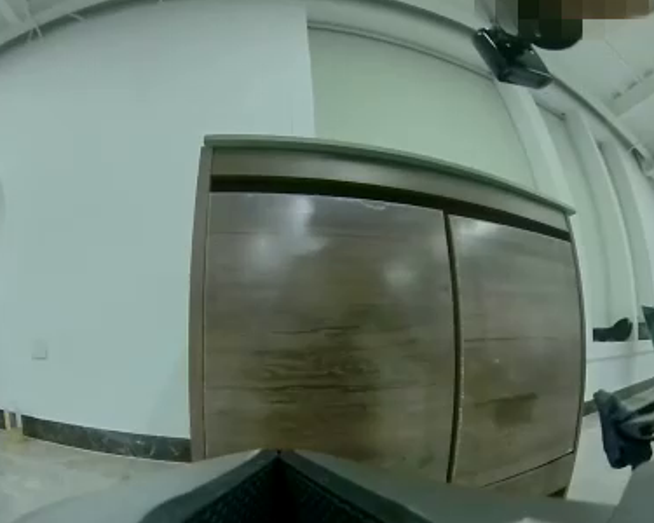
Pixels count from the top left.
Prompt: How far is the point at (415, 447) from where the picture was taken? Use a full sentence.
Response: Looking through the camera, the point at (415, 447) is about 32.1 cm away.

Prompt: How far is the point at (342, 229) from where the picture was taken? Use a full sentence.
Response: Looking through the camera, the point at (342, 229) is about 38.0 cm away.

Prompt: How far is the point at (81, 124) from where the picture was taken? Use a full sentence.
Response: Looking through the camera, the point at (81, 124) is about 86.0 cm away.

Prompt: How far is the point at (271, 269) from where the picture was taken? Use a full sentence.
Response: Looking through the camera, the point at (271, 269) is about 33.6 cm away.

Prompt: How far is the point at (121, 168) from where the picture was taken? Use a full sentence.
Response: Looking through the camera, the point at (121, 168) is about 84.2 cm away.

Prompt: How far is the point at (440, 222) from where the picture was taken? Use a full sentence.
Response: Looking through the camera, the point at (440, 222) is about 43.2 cm away.

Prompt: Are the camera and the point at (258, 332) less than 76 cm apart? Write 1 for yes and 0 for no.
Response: 1

